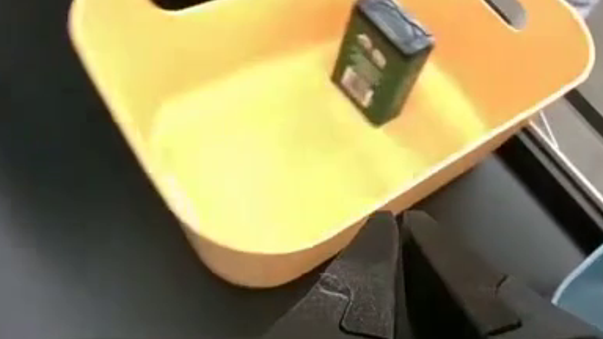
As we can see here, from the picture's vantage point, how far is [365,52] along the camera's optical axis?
35.2 cm

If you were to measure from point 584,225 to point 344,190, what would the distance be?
0.607 ft

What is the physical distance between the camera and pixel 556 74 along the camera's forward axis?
314 mm

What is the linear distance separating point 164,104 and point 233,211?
0.294 ft

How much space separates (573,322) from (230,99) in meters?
0.34

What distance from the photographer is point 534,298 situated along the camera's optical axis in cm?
6.6

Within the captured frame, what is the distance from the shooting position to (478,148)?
10.24 inches

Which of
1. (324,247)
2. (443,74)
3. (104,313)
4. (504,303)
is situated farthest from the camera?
(443,74)

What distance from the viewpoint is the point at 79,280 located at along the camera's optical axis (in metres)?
0.31

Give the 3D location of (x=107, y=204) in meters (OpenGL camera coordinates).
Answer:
(-0.120, -0.022, -0.336)

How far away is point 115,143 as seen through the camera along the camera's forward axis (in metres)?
0.36

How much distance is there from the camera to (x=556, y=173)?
14.78 inches

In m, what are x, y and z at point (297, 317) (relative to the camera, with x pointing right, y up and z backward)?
(0.000, -0.018, -0.065)

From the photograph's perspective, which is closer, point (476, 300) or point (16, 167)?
point (476, 300)

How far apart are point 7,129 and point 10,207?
0.06 metres

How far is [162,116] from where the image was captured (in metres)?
0.36

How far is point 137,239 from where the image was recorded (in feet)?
1.07

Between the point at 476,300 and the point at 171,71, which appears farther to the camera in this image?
the point at 171,71

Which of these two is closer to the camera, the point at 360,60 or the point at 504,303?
the point at 504,303

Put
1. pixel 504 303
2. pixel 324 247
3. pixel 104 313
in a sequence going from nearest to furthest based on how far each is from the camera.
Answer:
pixel 504 303 → pixel 324 247 → pixel 104 313

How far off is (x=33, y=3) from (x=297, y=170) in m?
0.24

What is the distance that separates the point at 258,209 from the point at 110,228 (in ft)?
0.29

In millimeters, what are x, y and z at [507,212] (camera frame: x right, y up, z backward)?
(155, -32, -369)
